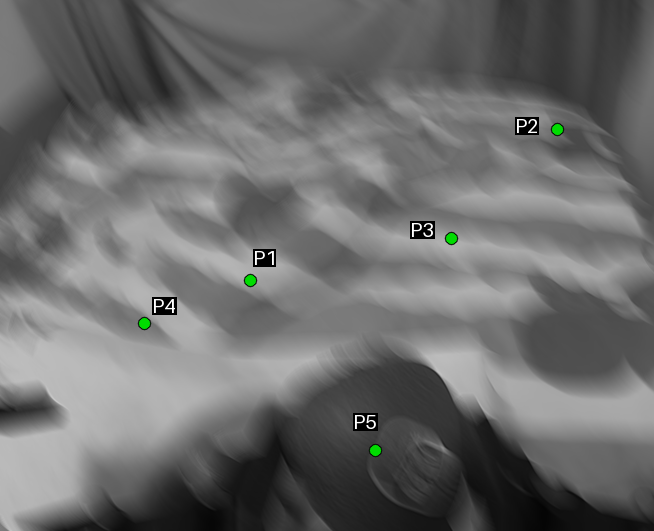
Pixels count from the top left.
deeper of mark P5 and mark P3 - mark P3
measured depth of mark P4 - 56.4 centimetres
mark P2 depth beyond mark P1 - 17.4 centimetres
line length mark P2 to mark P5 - 87.4 centimetres
